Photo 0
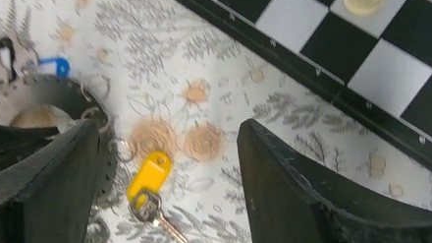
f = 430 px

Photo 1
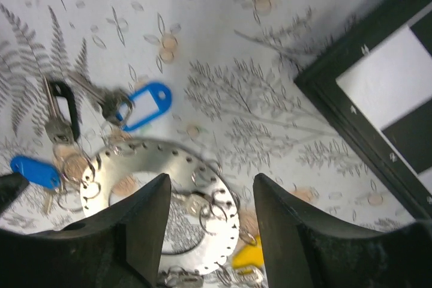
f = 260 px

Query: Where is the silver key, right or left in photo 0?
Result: left
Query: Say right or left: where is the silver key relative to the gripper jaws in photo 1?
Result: left
